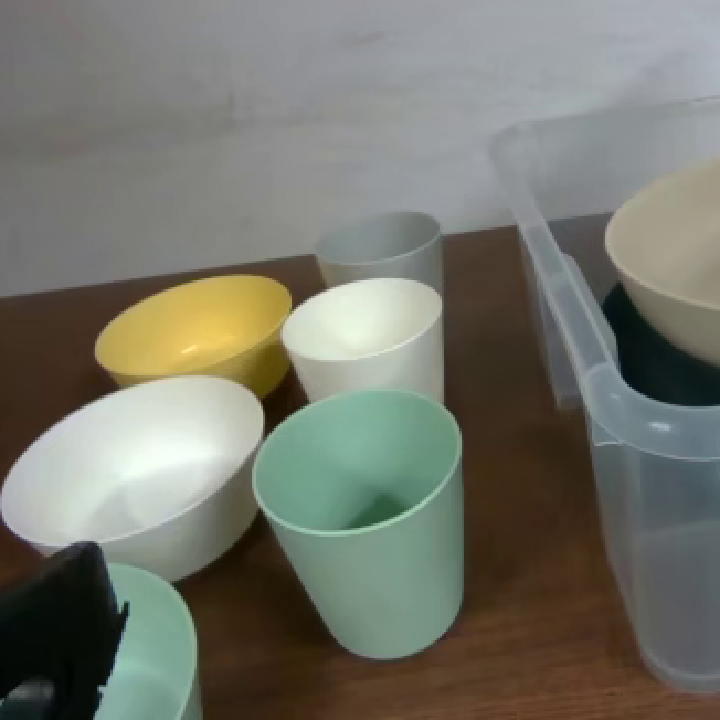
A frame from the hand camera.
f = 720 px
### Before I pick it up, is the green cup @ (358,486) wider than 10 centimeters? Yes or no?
no

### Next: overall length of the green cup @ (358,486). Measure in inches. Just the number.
3.8

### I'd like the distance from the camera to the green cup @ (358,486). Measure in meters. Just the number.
0.298

